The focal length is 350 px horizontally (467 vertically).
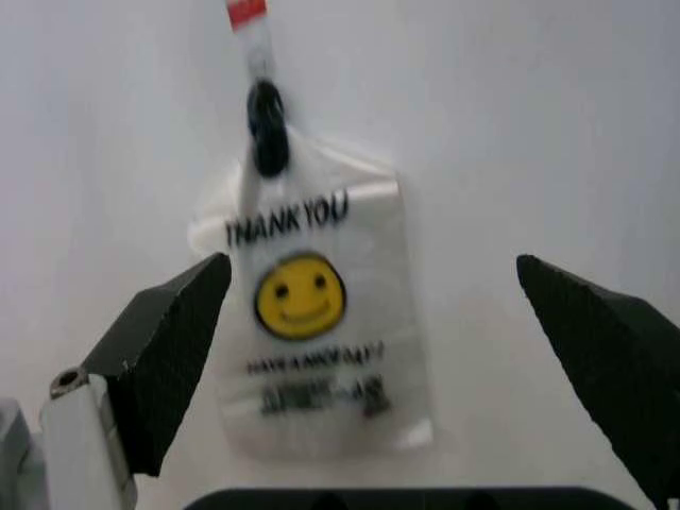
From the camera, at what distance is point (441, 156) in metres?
0.463

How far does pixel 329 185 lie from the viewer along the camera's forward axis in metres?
0.466

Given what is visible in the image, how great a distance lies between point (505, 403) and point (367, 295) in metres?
0.258

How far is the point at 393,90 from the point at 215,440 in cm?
52.2

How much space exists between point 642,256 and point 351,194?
412mm

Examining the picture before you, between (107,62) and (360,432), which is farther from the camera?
(360,432)

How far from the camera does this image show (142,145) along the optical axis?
0.493 meters

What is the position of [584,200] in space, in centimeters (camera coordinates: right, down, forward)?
(33.7, -5.9, 46.0)

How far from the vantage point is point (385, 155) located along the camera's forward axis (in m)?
0.468

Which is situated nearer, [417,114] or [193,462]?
[417,114]

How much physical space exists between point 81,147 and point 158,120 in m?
0.131

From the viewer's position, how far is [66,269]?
1.817 feet

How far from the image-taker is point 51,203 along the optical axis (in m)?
0.530

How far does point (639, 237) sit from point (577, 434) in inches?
9.68

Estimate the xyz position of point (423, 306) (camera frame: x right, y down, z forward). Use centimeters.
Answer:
(13.0, 5.4, 51.3)

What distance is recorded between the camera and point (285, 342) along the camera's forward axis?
0.541 m

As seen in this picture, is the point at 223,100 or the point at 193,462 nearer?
the point at 223,100

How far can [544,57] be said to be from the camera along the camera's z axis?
16.74 inches

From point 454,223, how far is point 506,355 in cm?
17.9

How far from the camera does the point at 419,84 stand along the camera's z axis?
0.444 metres

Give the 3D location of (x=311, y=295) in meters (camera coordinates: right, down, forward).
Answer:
(-0.035, 0.041, 0.505)
